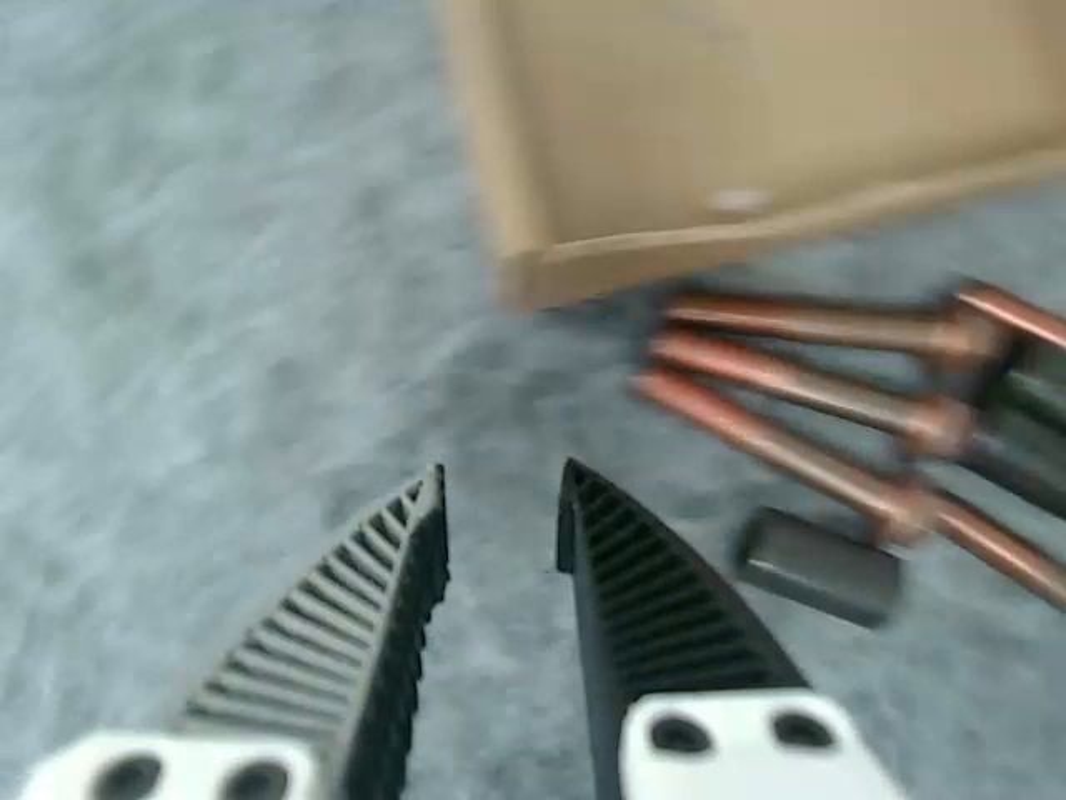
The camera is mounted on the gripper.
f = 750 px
Grasp planning: width of the sleeve at [820, 569] in mm?
-> 17 mm
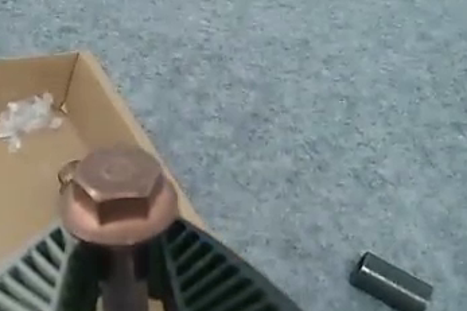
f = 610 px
Grasp planning: width of the loose sleeve at [392, 286]?
Options: 18 mm | 30 mm
-> 18 mm
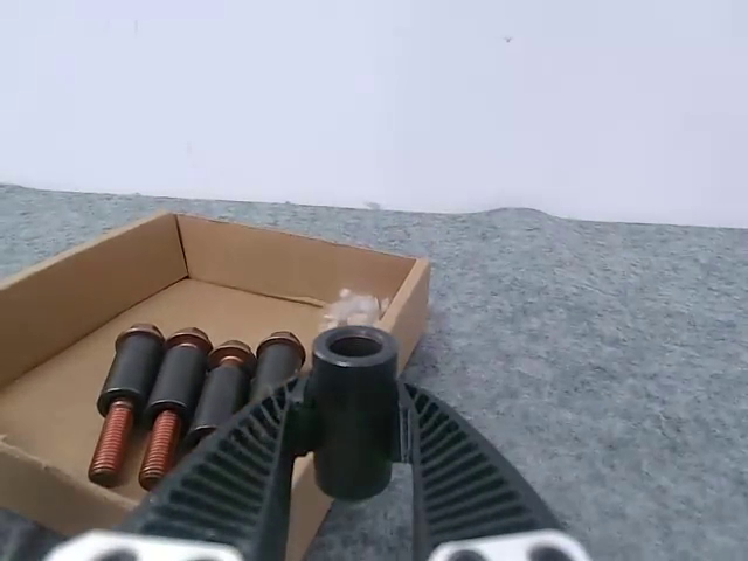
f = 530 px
Grasp planning: width of the upright black sleeve at [353, 403] in mm?
-> 18 mm
